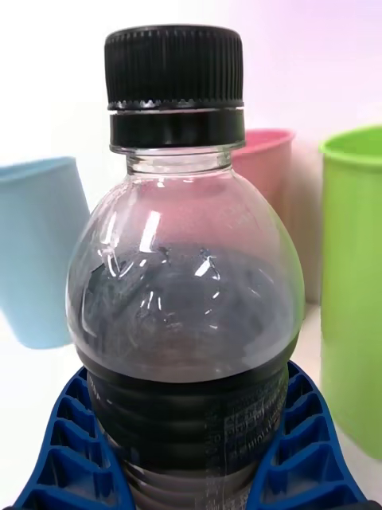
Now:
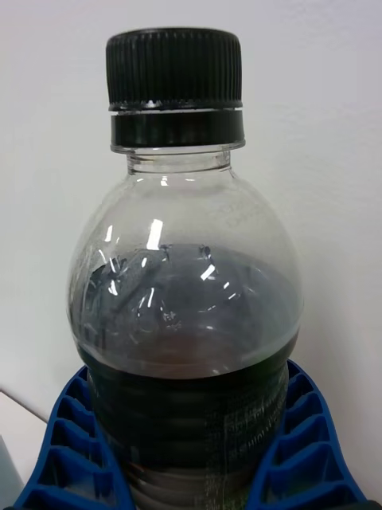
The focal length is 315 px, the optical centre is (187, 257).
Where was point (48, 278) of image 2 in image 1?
[102, 76]
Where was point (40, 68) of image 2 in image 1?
out of view
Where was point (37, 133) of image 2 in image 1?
out of view
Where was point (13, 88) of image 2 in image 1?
out of view
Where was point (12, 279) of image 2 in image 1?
[73, 94]
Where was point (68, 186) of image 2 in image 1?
out of view
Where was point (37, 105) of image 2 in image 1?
out of view
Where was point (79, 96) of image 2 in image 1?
out of view
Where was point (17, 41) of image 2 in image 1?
out of view
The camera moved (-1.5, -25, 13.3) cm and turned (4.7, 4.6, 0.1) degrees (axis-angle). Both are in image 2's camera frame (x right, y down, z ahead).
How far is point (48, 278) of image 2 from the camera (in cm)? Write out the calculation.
Same point in image 1: (102, 76)
Lens distortion: small
Corrected for the turn = (102, 76) rotated by (-4.7, -4.6, -0.1) degrees = (78, 105)
Shift in y = 105 - 278 = -173 px
Pixels from centre = 105 - 257 = -152 px
Depth = (focal length · move down - pixels from centre · move ahead) / shift = (315 · (-25) - (-152) · 13.3) / (-173) = (-7875 - (-2021.6)) / (-173) = -5853.4 / (-173) = 33.8 cm
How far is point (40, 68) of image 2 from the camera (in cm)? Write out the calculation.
Same point in image 1: out of view, so can't triangulate
Estimated depth ≈ 22.1 cm
